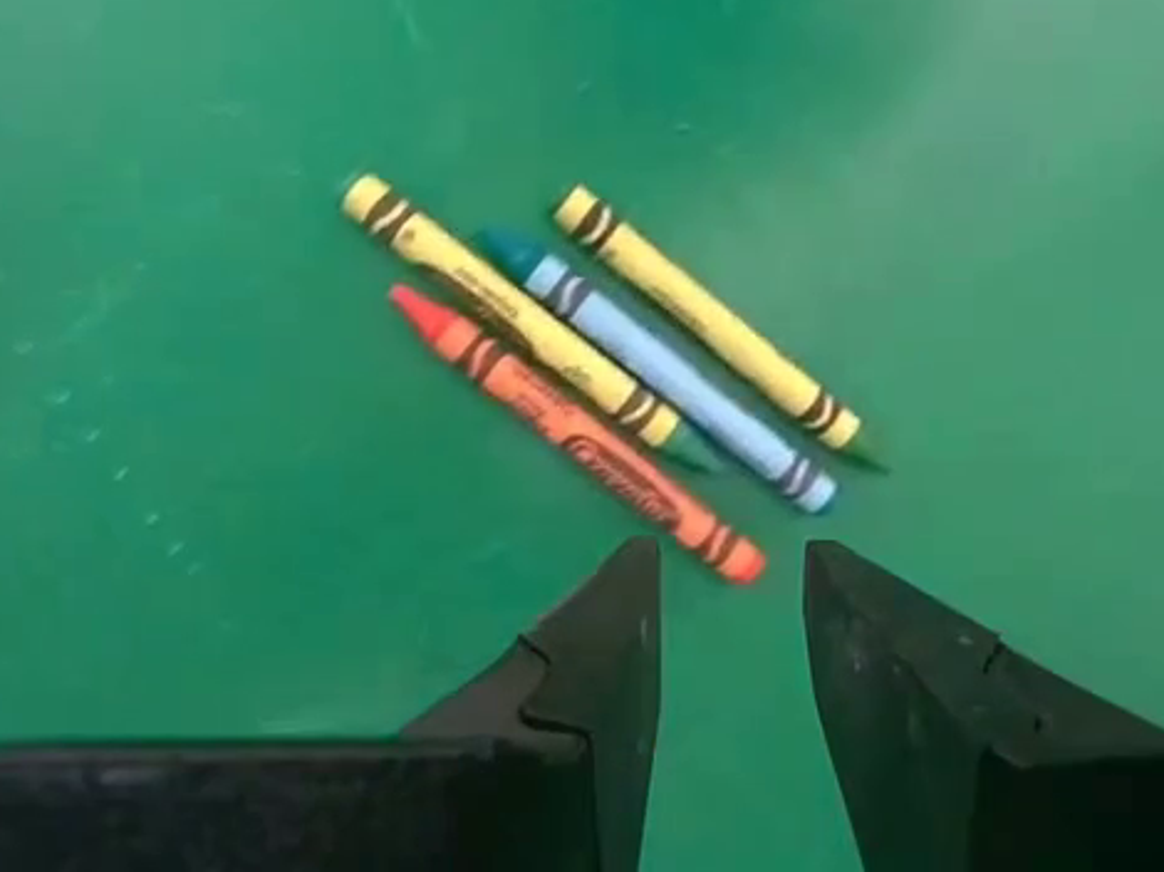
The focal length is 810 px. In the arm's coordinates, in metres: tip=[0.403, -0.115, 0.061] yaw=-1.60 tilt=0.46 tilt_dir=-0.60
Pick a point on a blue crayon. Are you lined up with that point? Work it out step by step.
Blue crayon: pixel (521, 256)
Spot straight below the gripper: (638, 533)
Error right in the image ~ -0.026 m
Error up in the image ~ 0.056 m
Image right, in the arm's axes = (cos(yaw), sin(yaw)) = (cos(-1.60), sin(-1.60)) = (-0.029, -1.000)
Image up, in the arm's axes = (-sin(yaw), cos(yaw)) = (1.000, -0.029)
Move = error right * image right + error up * image up = -0.026 * (-0.029, -1.000) + 0.056 * (1.000, -0.029) = (0.057, 0.024) m
Goal = tip + move = (0.403, -0.115) + (0.057, 0.024) = (0.460, -0.091) m
Length of the move = sqrt(0.057**2 + 0.024**2) = 0.062 m
Lined up (within 0.02 m)? 0.062 >= 0.02, so no
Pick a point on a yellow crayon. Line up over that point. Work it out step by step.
Yellow crayon: pixel (588, 216)
Spot straight below the gripper: (638, 533)
Error right in the image ~ -0.012 m
Error up in the image ~ 0.065 m
Image right, in the arm's axes = (cos(yaw), sin(yaw)) = (cos(-1.60), sin(-1.60)) = (-0.029, -1.000)
Image up, in the arm's axes = (-sin(yaw), cos(yaw)) = (1.000, -0.029)
Move = error right * image right + error up * image up = -0.012 * (-0.029, -1.000) + 0.065 * (1.000, -0.029) = (0.065, 0.010) m
Goal = tip + move = (0.403, -0.115) + (0.065, 0.010) = (0.468, -0.105) m
Length of the move = sqrt(0.065**2 + 0.010**2) = 0.066 m
Lined up before the move (within 0.02 m)? 0.066 >= 0.02, so no
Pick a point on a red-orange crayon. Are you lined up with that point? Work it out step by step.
Red-orange crayon: pixel (449, 330)
Spot straight below the gripper: (638, 533)
Error right in the image ~ -0.039 m
Error up in the image ~ 0.041 m
Image right, in the arm's axes = (cos(yaw), sin(yaw)) = (cos(-1.60), sin(-1.60)) = (-0.029, -1.000)
Image up, in the arm's axes = (-sin(yaw), cos(yaw)) = (1.000, -0.029)
Move = error right * image right + error up * image up = -0.039 * (-0.029, -1.000) + 0.041 * (1.000, -0.029) = (0.042, 0.038) m
Goal = tip + move = (0.403, -0.115) + (0.042, 0.038) = (0.445, -0.077) m
Length of the move = sqrt(0.042**2 + 0.038**2) = 0.057 m
Lined up (within 0.02 m)? 0.057 >= 0.02, so no
